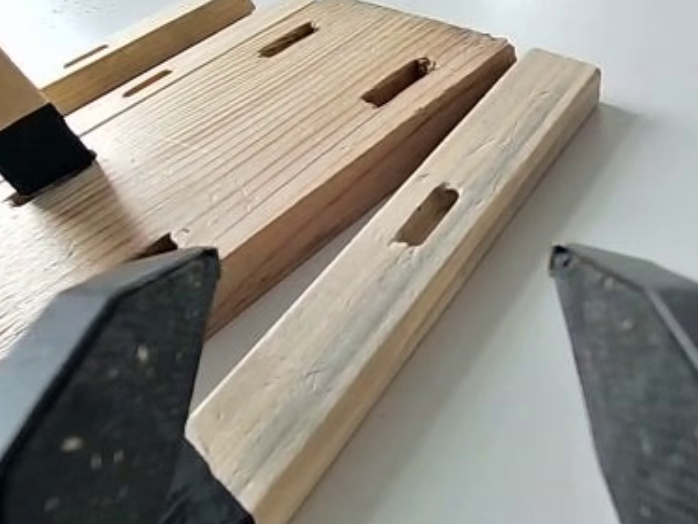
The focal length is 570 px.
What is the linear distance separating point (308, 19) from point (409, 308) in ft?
0.627

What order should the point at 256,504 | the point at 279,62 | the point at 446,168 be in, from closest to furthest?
the point at 256,504 < the point at 446,168 < the point at 279,62

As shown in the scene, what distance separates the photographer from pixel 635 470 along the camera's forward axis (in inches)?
2.85

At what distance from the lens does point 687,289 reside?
6.8cm

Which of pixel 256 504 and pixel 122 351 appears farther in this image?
pixel 256 504

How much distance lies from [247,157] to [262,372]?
94mm

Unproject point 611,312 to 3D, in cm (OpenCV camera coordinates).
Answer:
(3.7, 0.7, 7.7)

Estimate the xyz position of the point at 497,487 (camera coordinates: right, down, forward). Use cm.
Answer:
(3.7, 5.5, 14.0)

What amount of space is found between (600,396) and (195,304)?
6.6 cm

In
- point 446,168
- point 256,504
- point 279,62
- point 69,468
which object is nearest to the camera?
point 69,468

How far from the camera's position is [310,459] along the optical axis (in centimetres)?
14.5

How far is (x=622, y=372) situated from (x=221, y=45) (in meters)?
0.270

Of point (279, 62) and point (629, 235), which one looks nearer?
point (629, 235)

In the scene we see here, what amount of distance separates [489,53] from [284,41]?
0.110 m

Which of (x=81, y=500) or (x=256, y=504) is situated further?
(x=256, y=504)

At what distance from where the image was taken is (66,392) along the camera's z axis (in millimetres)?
65

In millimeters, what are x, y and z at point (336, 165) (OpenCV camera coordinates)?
(-4, -34, 199)

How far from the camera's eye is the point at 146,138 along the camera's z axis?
0.247 meters

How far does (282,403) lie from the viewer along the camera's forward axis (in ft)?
0.492

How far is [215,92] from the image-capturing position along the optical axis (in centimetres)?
26.1

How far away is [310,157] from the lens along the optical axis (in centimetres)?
20.7

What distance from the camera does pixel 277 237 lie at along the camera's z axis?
19.2 cm

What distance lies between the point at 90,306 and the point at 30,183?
7.58 inches
